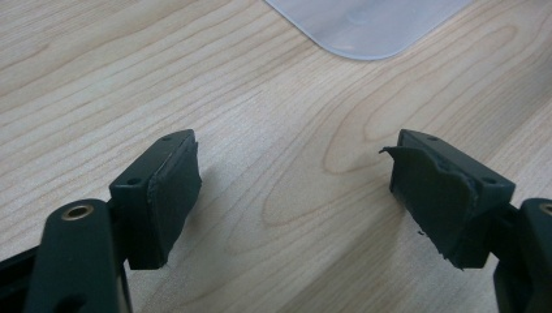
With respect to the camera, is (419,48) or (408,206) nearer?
(408,206)

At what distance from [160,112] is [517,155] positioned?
0.148 metres

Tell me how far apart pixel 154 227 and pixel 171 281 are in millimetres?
35

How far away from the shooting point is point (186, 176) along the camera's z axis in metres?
0.084

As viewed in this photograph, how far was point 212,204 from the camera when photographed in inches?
4.08

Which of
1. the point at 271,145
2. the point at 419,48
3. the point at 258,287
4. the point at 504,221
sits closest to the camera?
the point at 504,221

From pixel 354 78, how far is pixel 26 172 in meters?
0.139

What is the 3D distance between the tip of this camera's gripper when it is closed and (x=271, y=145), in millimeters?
14

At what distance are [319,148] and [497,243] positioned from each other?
6.4 centimetres

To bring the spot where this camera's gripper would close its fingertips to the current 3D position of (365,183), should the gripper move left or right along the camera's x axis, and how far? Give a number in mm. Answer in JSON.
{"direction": "right", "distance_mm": 24}

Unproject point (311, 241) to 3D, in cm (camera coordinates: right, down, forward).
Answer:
(1.2, 3.0, 9.8)

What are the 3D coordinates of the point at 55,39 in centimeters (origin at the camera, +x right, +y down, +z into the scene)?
(-10.6, -5.6, 13.5)

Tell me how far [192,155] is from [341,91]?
0.072 metres

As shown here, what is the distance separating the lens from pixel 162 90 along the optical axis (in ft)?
0.406

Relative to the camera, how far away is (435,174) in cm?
7.2

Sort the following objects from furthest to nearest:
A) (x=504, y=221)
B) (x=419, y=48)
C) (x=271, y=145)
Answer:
(x=419, y=48) → (x=271, y=145) → (x=504, y=221)

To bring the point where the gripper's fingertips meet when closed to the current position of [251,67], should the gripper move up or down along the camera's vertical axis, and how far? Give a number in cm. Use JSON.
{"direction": "up", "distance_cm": 4.3}

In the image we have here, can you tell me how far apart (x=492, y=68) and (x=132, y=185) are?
159 mm

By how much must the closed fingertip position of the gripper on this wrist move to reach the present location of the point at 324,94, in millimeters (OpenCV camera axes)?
(11, -29, 13)

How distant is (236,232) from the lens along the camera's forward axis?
0.100 metres

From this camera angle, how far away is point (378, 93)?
0.125m

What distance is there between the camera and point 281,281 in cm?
9.3

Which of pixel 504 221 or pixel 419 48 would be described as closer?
pixel 504 221

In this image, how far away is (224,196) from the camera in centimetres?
10.5

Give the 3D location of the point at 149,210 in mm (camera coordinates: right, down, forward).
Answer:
(-30, 13, 66)

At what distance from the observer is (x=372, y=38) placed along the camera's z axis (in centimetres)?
13.7

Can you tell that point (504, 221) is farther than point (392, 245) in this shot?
No
